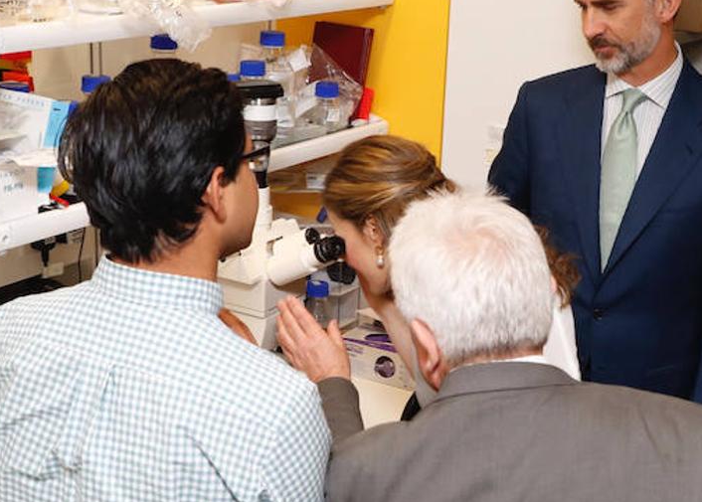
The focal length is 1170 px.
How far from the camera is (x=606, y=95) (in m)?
2.45

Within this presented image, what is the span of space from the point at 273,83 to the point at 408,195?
0.78 meters

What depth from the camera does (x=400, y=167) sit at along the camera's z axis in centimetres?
208

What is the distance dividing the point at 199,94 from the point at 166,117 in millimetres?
62

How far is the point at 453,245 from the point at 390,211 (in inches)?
26.3

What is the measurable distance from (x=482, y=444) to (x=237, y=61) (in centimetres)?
203

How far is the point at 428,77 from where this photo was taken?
10.3 ft

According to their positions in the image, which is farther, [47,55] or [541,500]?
[47,55]

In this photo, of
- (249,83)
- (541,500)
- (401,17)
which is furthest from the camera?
(401,17)

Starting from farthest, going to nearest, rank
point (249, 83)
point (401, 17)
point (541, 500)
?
point (401, 17) > point (249, 83) > point (541, 500)

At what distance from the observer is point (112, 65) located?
2.80 meters

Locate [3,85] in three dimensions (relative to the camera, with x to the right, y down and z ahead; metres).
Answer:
(-0.64, -0.30, 2.21)

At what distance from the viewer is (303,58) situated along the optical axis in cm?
295

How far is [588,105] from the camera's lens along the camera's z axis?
8.01 ft

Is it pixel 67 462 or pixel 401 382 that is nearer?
pixel 67 462

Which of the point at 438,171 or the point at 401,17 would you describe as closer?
the point at 438,171

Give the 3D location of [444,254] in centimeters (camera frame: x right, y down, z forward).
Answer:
(11, 0, 138)

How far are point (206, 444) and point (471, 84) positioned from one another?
1927 millimetres

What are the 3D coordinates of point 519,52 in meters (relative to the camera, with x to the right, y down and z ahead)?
(0.42, -0.50, 2.96)

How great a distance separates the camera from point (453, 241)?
1400mm

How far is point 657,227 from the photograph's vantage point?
2305 millimetres

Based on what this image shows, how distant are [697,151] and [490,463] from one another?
1.21 meters

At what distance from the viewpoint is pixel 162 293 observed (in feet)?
4.54
